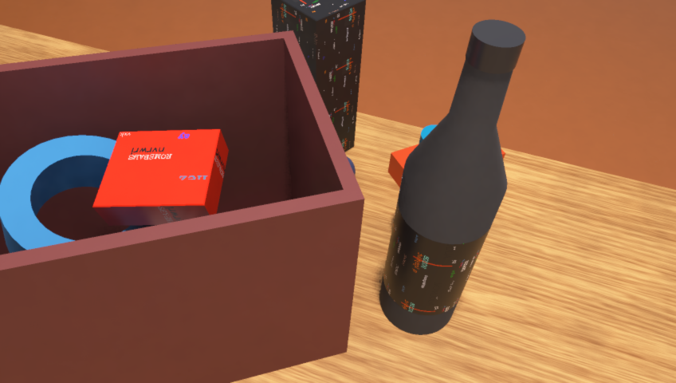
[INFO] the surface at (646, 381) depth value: 45 cm
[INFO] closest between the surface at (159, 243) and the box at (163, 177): the surface at (159, 243)
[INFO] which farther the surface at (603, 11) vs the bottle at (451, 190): the surface at (603, 11)
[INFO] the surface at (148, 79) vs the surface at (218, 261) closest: the surface at (218, 261)
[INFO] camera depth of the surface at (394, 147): 65 cm
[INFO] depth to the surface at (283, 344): 41 cm
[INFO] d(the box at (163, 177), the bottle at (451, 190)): 21 cm
